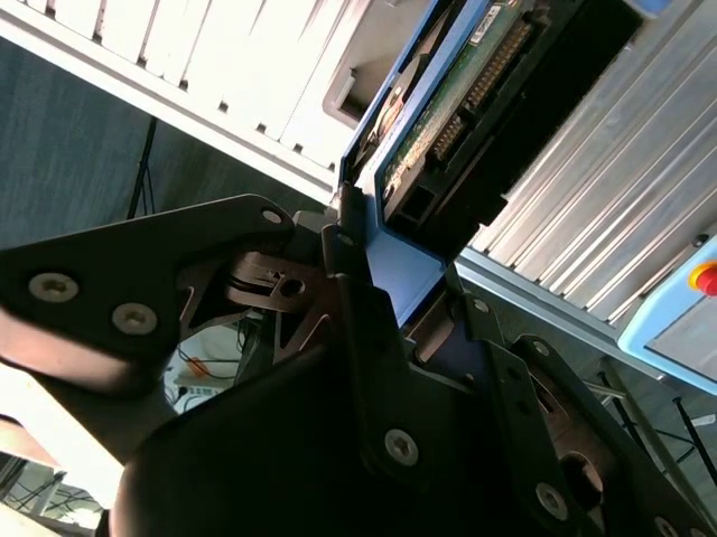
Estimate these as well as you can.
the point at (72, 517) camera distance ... 2.104 m.
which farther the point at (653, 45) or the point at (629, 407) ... The point at (629, 407).
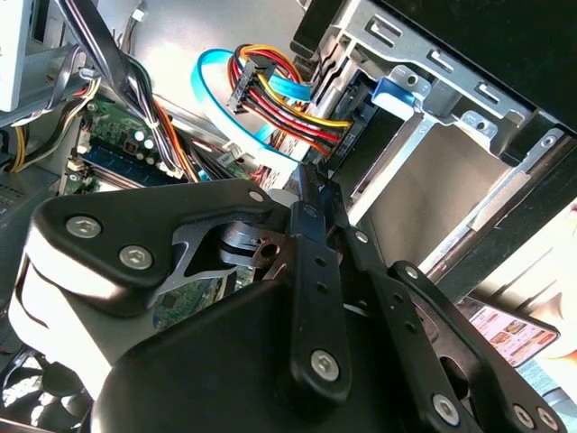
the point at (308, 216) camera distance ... 0.116 m.
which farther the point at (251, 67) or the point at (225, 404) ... The point at (251, 67).
